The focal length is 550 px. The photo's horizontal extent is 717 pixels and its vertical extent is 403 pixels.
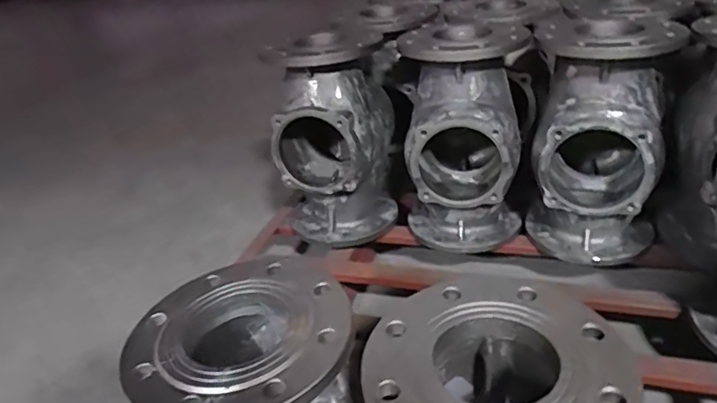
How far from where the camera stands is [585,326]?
1.543 feet

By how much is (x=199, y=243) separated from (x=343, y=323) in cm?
132.9

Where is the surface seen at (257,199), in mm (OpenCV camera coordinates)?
(-318, -5, 1754)

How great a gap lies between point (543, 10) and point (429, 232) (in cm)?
47.2

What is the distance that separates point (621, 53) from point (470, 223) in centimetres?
38.6

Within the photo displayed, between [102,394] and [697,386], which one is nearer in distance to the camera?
[697,386]

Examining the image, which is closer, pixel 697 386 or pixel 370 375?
pixel 370 375

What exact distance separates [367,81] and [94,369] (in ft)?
2.332

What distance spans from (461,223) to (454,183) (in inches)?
3.52

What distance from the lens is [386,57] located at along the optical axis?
1.132 m

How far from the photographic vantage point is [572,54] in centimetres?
81.7

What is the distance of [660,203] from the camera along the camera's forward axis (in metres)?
1.051

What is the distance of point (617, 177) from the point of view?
0.953 metres

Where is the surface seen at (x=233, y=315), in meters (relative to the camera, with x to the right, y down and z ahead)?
(-0.129, 0.118, 0.574)

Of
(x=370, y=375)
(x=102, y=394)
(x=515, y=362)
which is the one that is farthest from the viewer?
(x=102, y=394)

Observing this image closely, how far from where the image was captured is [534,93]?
1.063 m

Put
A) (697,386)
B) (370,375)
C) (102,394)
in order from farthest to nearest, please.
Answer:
(102,394), (697,386), (370,375)

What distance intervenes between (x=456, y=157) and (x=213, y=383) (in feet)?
2.457

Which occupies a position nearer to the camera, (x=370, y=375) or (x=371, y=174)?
(x=370, y=375)

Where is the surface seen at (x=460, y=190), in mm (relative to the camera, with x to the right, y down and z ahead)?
(196, -21, 1061)

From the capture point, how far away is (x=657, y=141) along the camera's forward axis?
0.798 metres

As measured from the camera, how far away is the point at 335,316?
0.523m

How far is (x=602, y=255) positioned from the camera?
0.925 metres
